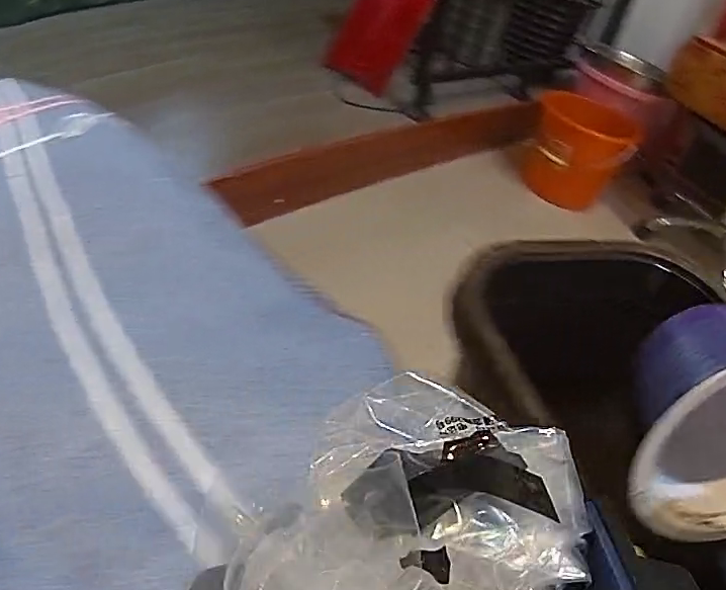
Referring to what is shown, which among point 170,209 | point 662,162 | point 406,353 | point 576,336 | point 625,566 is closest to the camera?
point 625,566

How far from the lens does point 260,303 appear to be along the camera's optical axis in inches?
8.91

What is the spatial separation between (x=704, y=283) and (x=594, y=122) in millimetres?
1484

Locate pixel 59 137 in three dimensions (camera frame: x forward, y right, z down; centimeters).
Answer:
(30.3, -16.7, -8.8)

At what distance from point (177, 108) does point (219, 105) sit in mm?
109

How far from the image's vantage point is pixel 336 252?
4.454 feet

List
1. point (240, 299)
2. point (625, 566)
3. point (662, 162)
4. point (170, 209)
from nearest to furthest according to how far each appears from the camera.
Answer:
point (625, 566), point (240, 299), point (170, 209), point (662, 162)

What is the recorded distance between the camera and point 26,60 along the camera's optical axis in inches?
62.91

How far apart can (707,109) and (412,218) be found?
819 mm

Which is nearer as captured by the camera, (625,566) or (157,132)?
(625,566)

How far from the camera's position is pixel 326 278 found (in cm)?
128.6

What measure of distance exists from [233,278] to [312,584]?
0.541 feet

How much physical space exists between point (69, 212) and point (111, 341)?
0.299 ft

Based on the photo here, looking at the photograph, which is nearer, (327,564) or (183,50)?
(327,564)

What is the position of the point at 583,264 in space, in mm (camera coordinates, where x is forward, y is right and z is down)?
(390, 144, -21)

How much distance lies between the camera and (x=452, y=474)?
0.313 ft

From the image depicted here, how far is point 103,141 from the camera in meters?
0.31

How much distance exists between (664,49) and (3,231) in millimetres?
2311

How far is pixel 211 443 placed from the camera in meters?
0.17

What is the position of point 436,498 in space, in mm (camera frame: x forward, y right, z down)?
(94, 11, 32)

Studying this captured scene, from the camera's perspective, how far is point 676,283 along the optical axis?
40.7 cm

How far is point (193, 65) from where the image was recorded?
1.67 metres

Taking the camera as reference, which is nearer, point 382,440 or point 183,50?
point 382,440
